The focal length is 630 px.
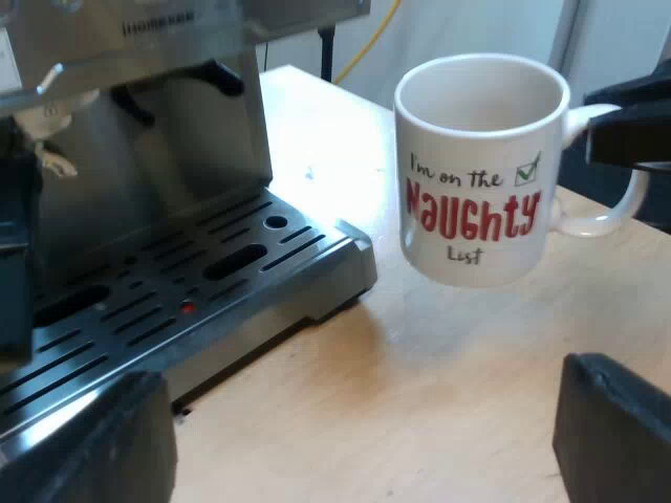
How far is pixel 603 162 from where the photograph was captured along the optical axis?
0.30 meters

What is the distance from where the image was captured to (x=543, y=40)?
1.31m

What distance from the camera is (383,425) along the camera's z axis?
429mm

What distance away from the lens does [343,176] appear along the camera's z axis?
0.68m

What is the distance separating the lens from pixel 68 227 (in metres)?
0.43

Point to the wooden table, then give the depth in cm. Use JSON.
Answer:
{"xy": [440, 419], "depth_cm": 43.7}

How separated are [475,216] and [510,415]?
192 millimetres

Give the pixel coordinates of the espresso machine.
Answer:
(157,116)

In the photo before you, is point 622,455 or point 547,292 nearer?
point 622,455

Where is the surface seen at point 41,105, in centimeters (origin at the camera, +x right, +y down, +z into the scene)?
(-12.9, -6.9, 27.3)

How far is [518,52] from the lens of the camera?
135.1 cm

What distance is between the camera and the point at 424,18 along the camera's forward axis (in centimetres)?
144.6

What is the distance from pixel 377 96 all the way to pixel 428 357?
1248mm

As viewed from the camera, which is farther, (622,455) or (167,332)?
(167,332)

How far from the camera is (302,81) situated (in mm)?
864

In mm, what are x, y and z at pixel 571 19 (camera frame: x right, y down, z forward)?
(449, -490, 1265)

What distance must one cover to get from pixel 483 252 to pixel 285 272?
0.571 ft

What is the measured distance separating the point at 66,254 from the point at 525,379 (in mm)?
341

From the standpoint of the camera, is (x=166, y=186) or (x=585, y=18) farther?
(x=585, y=18)
